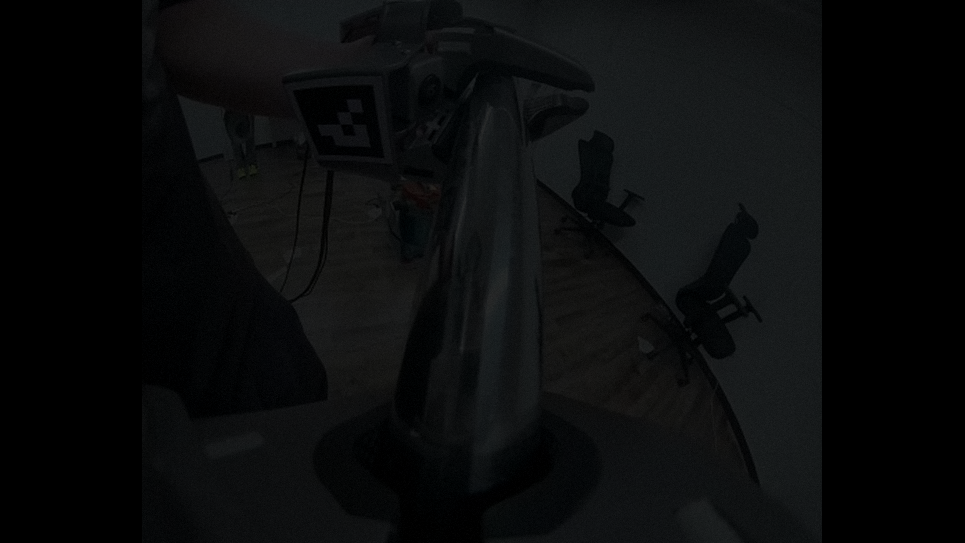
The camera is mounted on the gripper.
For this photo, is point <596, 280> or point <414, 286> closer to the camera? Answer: point <414, 286>
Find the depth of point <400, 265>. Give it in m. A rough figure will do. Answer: 1.3
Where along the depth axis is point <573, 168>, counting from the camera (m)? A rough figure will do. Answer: 2.5
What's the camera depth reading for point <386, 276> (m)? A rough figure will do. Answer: 1.2
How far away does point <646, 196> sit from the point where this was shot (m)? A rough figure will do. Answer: 1.8
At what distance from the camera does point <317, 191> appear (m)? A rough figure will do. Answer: 1.6
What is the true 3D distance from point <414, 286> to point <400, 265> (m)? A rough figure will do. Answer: 0.2
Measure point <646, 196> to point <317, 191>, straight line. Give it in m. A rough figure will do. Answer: 3.2
